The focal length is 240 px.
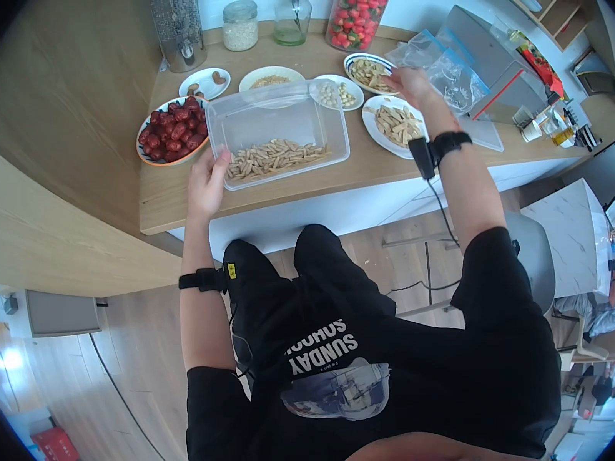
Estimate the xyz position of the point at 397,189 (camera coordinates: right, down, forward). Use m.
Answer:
(0.324, -0.147, 0.803)

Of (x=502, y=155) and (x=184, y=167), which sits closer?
(x=184, y=167)

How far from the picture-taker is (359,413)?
0.200 m

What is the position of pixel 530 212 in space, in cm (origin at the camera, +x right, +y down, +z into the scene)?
(193.9, -13.2, 136.5)

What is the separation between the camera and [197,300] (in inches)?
12.35

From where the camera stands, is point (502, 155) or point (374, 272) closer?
point (502, 155)

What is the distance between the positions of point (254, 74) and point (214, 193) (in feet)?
1.135

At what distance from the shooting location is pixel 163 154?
371mm

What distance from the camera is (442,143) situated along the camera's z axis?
302mm

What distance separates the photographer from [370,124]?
0.472m

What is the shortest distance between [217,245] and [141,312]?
0.857m

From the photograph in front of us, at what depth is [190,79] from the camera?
0.449 meters

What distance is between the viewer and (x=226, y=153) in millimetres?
327

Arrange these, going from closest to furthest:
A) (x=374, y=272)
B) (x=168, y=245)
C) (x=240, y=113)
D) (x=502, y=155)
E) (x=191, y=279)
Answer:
1. (x=191, y=279)
2. (x=240, y=113)
3. (x=168, y=245)
4. (x=502, y=155)
5. (x=374, y=272)

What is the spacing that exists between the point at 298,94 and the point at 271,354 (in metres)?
0.539

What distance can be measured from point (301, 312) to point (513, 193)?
7.808 feet

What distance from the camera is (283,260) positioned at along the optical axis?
1.241 metres

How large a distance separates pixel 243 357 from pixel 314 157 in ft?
1.371

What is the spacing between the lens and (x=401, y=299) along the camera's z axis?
1245 mm

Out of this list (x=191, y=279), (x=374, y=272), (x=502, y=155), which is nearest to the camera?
(x=191, y=279)

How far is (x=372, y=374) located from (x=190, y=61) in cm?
79.4

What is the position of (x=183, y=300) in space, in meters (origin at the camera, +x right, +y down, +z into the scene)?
(-0.188, 0.107, 0.313)
